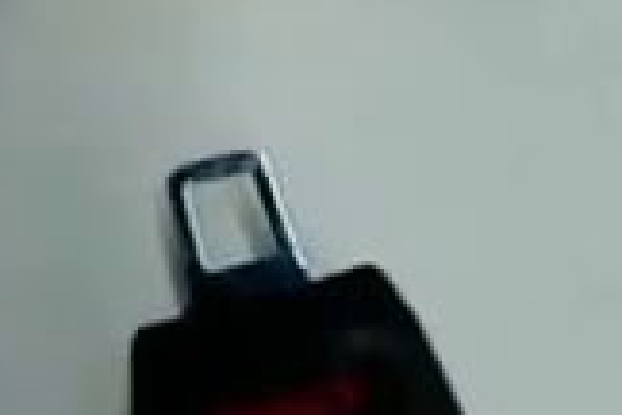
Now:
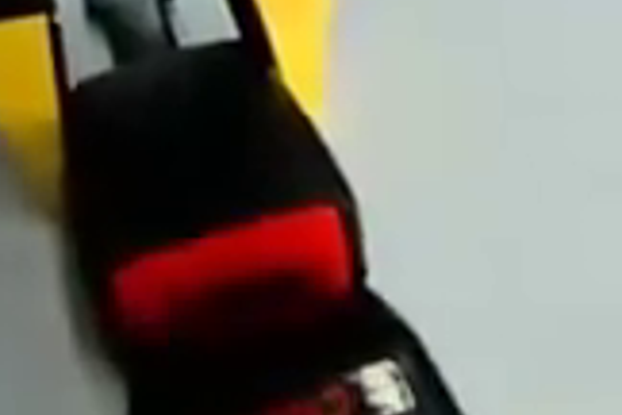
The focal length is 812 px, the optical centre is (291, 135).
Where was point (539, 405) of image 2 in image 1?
out of view
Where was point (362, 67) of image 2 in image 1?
out of view
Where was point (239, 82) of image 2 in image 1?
out of view
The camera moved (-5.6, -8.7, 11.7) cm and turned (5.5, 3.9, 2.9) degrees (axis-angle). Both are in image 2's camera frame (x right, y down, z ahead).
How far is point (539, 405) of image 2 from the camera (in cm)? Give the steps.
Same point in image 1: out of view, so can't triangulate
Depth by eye ≈ 13.8 cm
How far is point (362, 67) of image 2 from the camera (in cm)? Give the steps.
Same point in image 1: out of view, so can't triangulate
Depth by eye ≈ 22.0 cm
